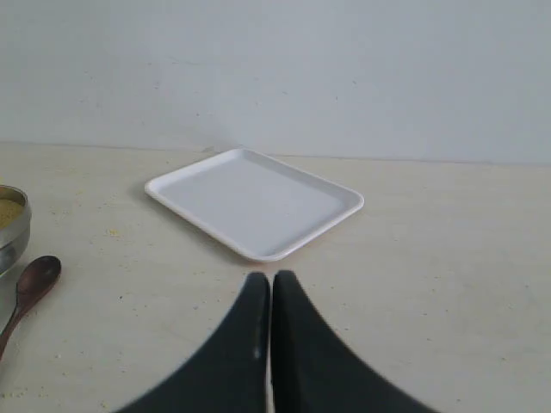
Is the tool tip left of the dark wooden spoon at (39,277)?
no
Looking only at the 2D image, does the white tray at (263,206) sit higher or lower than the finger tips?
The white tray at (263,206) is higher in the 2D image.
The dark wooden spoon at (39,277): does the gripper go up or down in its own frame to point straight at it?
Go down.
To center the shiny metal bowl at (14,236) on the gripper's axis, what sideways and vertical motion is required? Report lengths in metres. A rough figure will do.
Move the gripper 0.25 metres left and 0.12 metres down.
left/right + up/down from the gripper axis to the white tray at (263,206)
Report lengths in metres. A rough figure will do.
To line the gripper up with the white tray at (263,206) in its own frame, it should move 0.01 metres left and 0.14 metres down.
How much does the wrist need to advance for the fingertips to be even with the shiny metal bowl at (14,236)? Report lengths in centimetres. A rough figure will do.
Something like 28 centimetres.
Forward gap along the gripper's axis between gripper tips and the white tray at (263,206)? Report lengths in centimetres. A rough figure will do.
About 41 centimetres, forward only.
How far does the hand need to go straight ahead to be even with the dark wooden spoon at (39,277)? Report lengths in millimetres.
Looks like 265 millimetres.
